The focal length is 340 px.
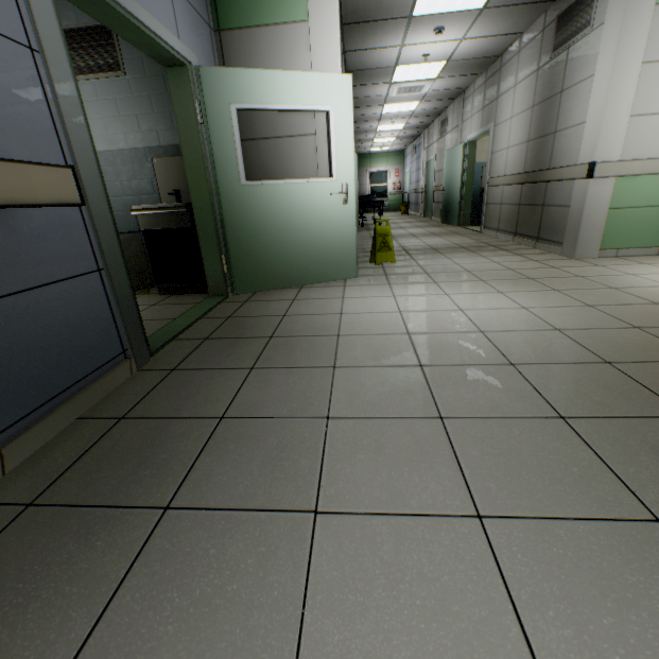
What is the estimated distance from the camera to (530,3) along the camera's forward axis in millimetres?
4823

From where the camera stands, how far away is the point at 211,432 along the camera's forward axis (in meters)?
1.49

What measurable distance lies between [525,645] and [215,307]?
125 inches

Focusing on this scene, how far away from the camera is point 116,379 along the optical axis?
1.92 metres

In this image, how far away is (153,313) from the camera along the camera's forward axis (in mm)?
3275

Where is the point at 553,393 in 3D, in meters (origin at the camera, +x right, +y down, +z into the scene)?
(1.07, 0.30, 1.62)

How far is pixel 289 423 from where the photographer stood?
151 centimetres

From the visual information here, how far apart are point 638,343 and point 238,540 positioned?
8.06 ft

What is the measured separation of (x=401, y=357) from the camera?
81.8 inches

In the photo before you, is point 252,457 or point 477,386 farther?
point 477,386

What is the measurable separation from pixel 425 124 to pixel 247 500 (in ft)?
48.0

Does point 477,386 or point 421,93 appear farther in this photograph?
point 421,93

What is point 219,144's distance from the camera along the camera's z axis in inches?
124

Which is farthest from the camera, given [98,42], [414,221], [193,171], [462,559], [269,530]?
[414,221]

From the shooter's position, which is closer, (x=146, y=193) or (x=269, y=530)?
(x=269, y=530)

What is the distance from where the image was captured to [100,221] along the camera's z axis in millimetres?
1841

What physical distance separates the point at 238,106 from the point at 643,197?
484cm

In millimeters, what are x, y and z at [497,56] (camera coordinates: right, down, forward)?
(3243, -5274, 6663)

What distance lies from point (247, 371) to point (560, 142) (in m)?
5.40

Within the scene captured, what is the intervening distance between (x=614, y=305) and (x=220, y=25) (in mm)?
4544

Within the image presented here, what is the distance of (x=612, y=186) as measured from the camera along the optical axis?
13.7 feet

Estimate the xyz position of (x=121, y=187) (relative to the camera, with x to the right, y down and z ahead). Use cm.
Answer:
(-251, -171, 409)

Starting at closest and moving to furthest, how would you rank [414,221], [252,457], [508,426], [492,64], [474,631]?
[474,631], [252,457], [508,426], [492,64], [414,221]
